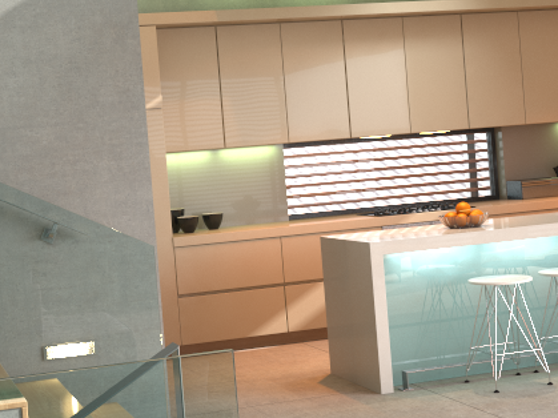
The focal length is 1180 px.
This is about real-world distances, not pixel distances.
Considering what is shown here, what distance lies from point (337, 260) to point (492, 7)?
3.12 m

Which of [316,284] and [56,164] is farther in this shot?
[316,284]

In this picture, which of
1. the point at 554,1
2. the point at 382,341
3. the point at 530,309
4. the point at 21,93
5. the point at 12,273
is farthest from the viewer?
the point at 554,1

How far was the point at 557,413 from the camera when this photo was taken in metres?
6.30

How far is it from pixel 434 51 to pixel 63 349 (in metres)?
5.39

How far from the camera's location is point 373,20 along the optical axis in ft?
31.0

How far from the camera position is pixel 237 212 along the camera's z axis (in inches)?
374

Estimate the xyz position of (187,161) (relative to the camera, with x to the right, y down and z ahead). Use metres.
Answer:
(-0.73, -0.38, 9.35)

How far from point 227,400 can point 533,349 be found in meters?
4.22

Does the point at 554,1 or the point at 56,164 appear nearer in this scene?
the point at 56,164

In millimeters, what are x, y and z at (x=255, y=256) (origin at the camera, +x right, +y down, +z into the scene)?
(-184, 355, 8913)

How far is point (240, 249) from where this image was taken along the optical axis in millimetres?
8873

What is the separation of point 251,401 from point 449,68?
3.79 m

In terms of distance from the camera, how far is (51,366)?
5.07 metres

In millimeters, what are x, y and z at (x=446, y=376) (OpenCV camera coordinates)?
(1027, 1026, 7366)

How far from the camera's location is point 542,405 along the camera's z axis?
650cm

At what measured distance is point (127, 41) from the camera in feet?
21.3

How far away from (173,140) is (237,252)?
979 mm

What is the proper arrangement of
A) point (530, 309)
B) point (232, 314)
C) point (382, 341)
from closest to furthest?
point (382, 341)
point (530, 309)
point (232, 314)

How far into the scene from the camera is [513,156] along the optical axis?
1032cm

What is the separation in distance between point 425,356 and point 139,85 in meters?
2.44

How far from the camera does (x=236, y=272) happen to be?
8864mm

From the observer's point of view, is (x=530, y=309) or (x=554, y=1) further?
(x=554, y=1)
